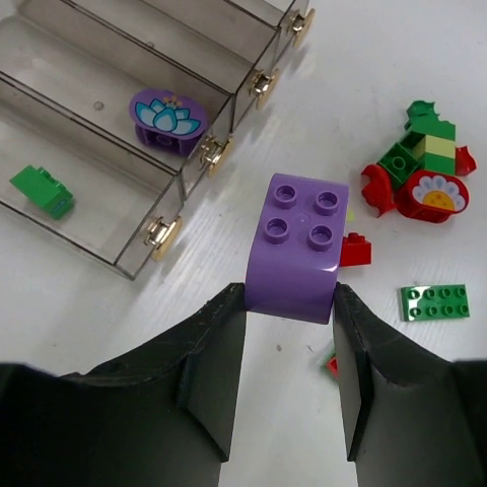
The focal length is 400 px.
Horizontal move in the image needed to bring the purple lego @ column 294, row 258 to the green lego @ column 425, row 303: right.
In distance from the camera, the purple lego @ column 294, row 258 compared with the green lego @ column 425, row 303 is closer.
